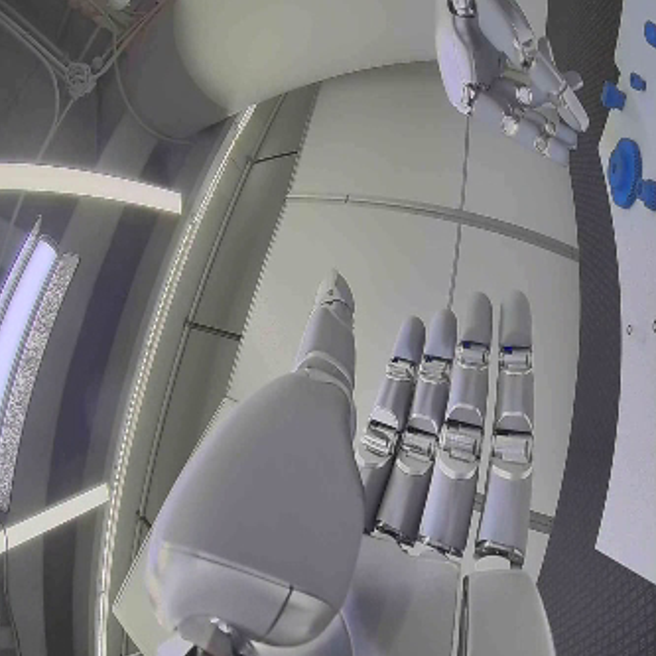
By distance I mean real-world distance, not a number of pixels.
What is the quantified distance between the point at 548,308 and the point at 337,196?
37.13 inches

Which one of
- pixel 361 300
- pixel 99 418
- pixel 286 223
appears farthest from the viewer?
pixel 99 418

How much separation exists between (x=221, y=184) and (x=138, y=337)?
3.799 feet

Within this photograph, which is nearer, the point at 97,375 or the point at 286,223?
the point at 286,223

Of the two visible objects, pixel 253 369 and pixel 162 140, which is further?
pixel 162 140

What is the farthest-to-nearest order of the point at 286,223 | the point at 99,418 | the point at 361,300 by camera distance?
the point at 99,418
the point at 286,223
the point at 361,300

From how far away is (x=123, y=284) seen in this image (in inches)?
72.52

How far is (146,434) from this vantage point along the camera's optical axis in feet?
5.836

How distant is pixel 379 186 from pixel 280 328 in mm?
663

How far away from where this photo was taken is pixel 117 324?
181.9cm

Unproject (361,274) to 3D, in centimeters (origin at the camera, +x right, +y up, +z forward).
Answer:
(13.3, 17.2, 107.8)

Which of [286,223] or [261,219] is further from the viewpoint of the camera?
[261,219]

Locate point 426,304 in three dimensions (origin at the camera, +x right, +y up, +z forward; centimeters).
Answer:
(36.1, 7.5, 95.8)

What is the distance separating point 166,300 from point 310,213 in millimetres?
1285

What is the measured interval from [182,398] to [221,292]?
0.735 metres

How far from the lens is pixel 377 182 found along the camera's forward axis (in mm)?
1137

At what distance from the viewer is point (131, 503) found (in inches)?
65.72

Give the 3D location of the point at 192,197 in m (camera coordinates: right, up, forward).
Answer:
(-1.022, 0.827, 1.847)

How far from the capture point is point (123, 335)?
1.780 metres

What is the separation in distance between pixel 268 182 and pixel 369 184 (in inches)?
43.81

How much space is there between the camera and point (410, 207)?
1058 mm

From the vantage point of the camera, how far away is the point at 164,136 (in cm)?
191.1

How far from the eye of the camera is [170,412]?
189.9 cm
